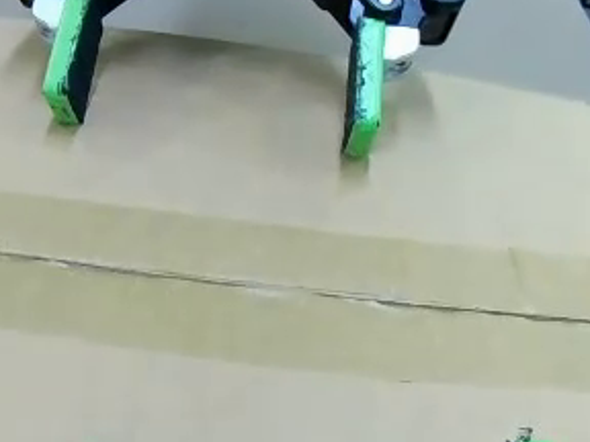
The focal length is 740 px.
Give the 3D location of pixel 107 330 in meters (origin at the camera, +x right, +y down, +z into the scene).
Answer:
(-0.044, 0.026, 0.171)

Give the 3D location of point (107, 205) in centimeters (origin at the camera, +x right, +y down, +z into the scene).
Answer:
(-5.2, -0.5, 20.2)

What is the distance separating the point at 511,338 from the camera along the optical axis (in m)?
0.186

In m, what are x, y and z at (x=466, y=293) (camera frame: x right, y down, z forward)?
(0.046, 0.019, 0.196)

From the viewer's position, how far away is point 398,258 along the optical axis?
20.2cm

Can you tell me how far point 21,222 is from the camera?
0.633 ft

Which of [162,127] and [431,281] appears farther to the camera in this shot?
[162,127]

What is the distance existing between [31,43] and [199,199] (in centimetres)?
10.5

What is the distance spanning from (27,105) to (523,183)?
0.164 metres

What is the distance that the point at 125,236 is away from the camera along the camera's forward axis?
0.637 ft

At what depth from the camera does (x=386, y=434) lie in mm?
161

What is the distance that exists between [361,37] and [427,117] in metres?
0.048

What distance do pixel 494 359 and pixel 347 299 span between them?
0.133 feet

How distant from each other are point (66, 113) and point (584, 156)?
0.579 ft

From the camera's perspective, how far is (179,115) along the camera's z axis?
23.6 centimetres

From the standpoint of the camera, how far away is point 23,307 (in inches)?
6.77

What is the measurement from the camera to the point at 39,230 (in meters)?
0.191

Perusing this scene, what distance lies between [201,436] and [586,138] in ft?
0.607

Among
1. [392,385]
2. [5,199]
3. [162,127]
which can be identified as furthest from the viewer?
[162,127]

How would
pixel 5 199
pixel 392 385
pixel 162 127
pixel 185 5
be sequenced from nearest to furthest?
pixel 392 385
pixel 5 199
pixel 162 127
pixel 185 5

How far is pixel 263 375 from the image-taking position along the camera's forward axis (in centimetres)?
16.8

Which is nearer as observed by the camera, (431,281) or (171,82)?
(431,281)
